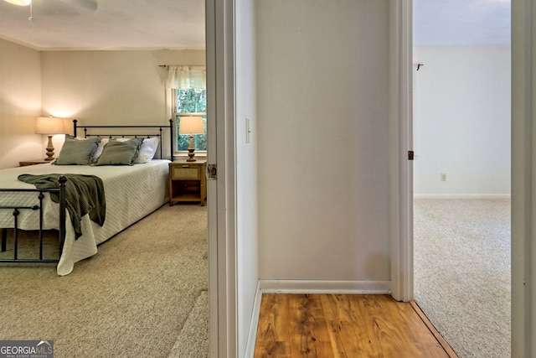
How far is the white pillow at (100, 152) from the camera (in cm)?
404.5
